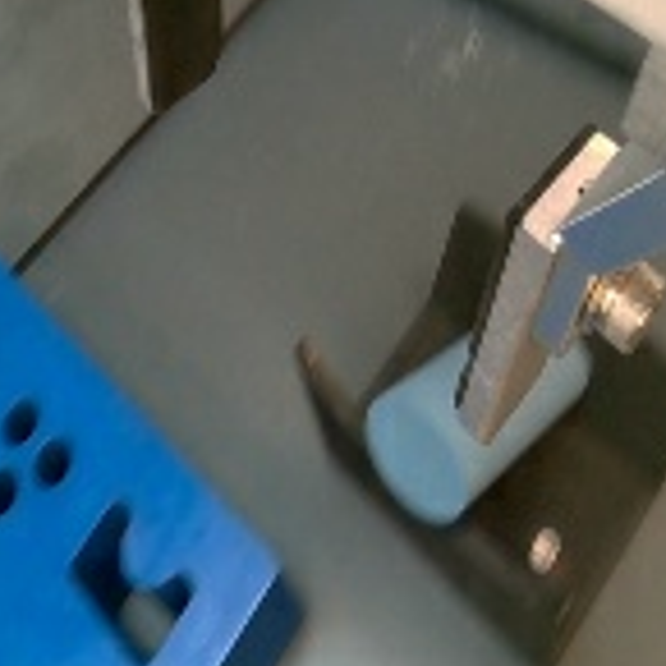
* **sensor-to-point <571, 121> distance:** 39.7cm
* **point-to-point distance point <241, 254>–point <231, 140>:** 6.7cm
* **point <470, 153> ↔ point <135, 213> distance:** 19.6cm
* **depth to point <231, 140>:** 43.6cm
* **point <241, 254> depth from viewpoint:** 40.0cm
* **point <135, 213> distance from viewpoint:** 42.8cm
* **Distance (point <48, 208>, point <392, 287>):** 21.2cm
